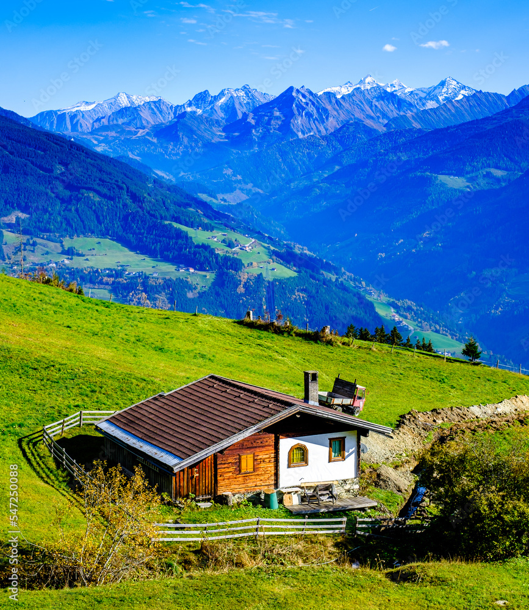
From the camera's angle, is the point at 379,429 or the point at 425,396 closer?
the point at 379,429

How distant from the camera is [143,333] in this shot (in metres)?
58.2

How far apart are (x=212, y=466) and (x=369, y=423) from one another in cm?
931

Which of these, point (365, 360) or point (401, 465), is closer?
point (401, 465)

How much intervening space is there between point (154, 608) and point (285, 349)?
47023 millimetres

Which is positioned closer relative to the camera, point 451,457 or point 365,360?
point 451,457

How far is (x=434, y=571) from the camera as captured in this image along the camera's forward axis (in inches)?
883

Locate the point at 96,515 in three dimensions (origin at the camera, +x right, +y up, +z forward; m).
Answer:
(-6.97, -8.76, 24.44)

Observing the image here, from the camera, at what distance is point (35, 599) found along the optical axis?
58.6 feet

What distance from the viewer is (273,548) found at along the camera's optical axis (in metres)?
24.2

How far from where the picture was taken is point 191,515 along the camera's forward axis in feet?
89.0

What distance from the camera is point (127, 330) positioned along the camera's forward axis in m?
58.0

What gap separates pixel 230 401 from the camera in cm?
3228

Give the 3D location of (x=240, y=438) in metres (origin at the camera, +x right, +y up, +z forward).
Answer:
(-1.17, -6.59, 28.95)

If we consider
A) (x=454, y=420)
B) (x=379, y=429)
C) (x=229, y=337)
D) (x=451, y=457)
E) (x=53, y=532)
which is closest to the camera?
(x=53, y=532)

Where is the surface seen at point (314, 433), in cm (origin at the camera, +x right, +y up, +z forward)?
(271, -695, 3183)

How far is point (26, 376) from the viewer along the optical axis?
129 ft

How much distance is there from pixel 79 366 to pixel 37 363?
285 centimetres

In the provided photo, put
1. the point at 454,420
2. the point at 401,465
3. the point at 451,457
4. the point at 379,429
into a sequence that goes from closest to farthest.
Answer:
1. the point at 451,457
2. the point at 379,429
3. the point at 401,465
4. the point at 454,420

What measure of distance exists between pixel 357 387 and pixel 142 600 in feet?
89.6

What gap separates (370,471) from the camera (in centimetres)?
3641

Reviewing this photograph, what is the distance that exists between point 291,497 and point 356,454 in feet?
15.4

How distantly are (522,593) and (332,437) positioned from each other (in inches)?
520
